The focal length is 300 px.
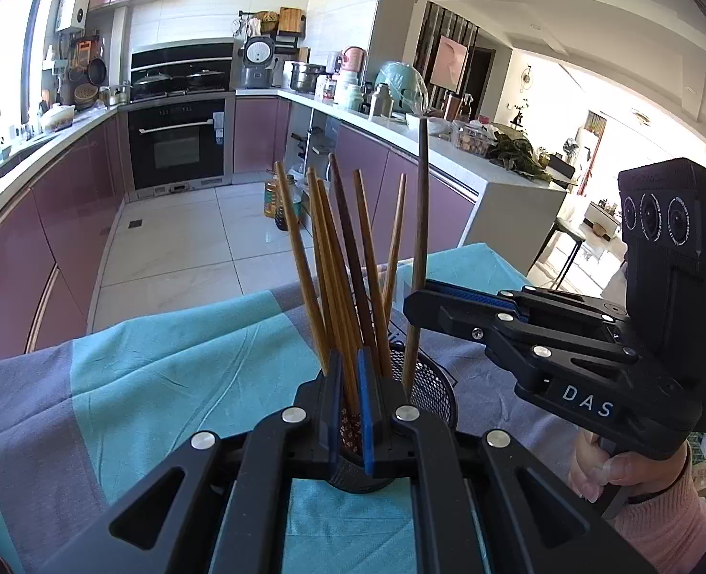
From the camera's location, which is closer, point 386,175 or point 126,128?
point 386,175

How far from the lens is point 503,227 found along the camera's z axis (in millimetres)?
779

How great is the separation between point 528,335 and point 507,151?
3.111ft

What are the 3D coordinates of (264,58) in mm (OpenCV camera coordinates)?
(-680, -1782, 1710)

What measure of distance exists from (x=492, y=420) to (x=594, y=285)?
3.416 meters

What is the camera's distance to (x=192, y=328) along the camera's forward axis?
0.272m

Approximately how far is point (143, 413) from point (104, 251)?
152.9 centimetres

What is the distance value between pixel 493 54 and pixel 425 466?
453.8cm

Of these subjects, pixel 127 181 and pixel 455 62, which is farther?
pixel 455 62

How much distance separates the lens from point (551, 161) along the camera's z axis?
6.350ft

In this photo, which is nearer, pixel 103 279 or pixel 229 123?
pixel 103 279

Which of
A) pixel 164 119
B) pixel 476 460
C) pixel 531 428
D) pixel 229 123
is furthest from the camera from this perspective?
pixel 229 123

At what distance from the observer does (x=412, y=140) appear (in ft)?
2.662

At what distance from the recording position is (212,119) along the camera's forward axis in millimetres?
1633

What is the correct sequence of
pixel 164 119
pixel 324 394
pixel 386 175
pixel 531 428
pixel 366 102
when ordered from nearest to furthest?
pixel 324 394
pixel 531 428
pixel 386 175
pixel 366 102
pixel 164 119

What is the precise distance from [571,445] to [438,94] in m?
3.394

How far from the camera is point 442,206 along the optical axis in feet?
2.493

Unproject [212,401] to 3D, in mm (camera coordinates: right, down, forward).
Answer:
(-127, 105, 232)

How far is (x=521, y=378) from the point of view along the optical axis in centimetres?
10.5

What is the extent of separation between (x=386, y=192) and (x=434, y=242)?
0.944 feet

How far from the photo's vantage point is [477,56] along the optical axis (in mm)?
2748

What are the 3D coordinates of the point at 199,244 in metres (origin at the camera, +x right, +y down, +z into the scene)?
(-0.849, -0.235, 1.468)

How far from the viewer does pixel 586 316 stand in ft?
0.448
